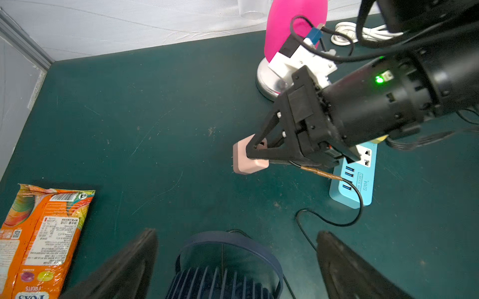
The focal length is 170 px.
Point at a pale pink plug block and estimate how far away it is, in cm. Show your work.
Pixel: (245, 165)
Endpoints: (239, 141), (254, 172)
Apparent size = √((254 - 239)² + (172 - 141)²) = 34 px
Real size ≈ 4.3 cm
Depth = focal length · real size / apparent size = 170 · 4.3 / 34 = 21.5 cm
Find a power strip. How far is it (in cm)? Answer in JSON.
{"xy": [358, 171], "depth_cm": 27.0}
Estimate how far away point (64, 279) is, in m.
0.246
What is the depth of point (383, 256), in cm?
24.5
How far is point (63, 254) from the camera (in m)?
0.243
